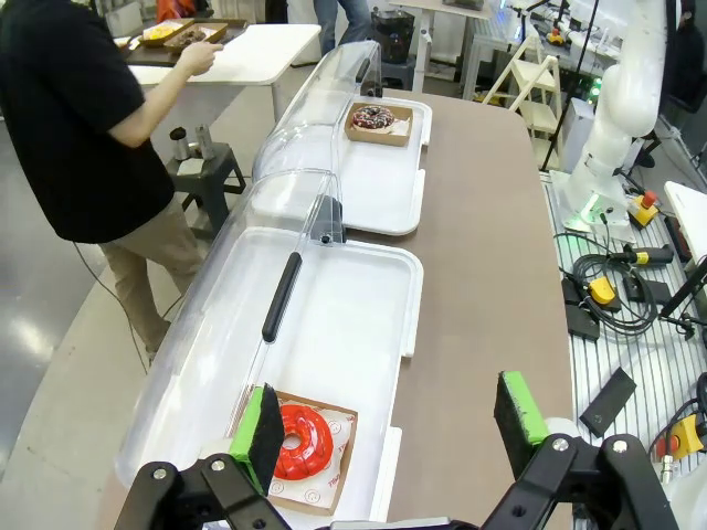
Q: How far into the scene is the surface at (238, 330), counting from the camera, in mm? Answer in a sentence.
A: The surface at (238, 330) sits 357 millimeters from the camera.
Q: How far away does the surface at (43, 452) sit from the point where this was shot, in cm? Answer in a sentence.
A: The range from the camera to the surface at (43, 452) is 115.2 centimeters.
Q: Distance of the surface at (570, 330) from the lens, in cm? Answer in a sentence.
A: The depth of the surface at (570, 330) is 72.1 centimeters.
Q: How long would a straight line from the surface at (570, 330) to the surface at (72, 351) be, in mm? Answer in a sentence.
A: As the crow flies, the surface at (570, 330) to the surface at (72, 351) is 1834 millimeters.
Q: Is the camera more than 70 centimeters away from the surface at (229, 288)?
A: no
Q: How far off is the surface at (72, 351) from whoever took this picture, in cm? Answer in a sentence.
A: Looking through the camera, the surface at (72, 351) is about 143.7 centimeters away.
